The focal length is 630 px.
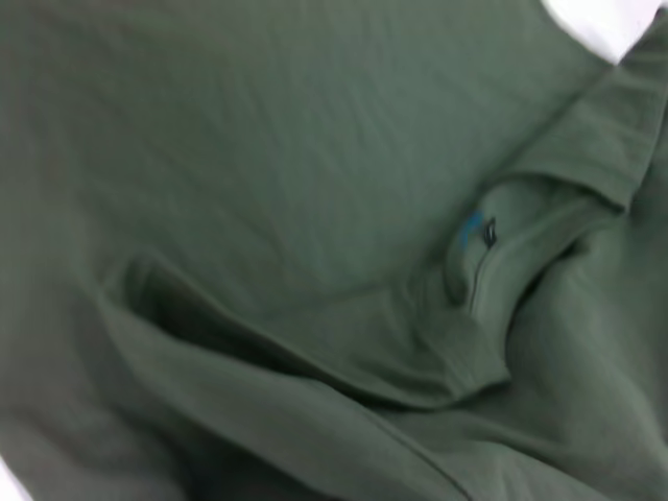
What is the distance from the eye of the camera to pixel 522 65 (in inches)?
18.95

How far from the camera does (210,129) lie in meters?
0.331

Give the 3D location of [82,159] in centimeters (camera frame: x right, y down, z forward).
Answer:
(-11.1, -4.3, 29.2)

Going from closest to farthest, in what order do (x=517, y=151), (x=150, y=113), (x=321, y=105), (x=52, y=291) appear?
(x=52, y=291), (x=150, y=113), (x=321, y=105), (x=517, y=151)

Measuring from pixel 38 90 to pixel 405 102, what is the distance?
218 mm

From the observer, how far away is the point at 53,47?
303 millimetres

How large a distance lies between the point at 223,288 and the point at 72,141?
0.096m

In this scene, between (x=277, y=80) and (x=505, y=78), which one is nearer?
(x=277, y=80)

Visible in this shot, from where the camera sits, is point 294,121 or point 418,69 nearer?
point 294,121

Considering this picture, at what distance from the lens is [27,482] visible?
0.791 ft

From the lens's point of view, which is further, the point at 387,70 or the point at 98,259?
the point at 387,70

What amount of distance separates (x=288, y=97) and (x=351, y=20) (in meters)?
0.083

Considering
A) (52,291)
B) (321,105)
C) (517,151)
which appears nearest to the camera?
(52,291)

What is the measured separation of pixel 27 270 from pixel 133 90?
10.6 centimetres

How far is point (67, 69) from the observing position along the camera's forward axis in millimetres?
302

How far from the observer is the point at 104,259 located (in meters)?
0.281

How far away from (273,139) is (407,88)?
4.48 inches

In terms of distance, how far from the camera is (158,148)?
1.025 ft

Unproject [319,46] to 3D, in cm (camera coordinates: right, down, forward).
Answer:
(-0.4, -12.6, 38.7)

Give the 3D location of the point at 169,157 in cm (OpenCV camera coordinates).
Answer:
(-7.7, -4.8, 31.4)

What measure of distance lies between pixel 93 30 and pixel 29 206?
10.0 centimetres

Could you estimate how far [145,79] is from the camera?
1.054 feet

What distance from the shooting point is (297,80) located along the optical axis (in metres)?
0.370
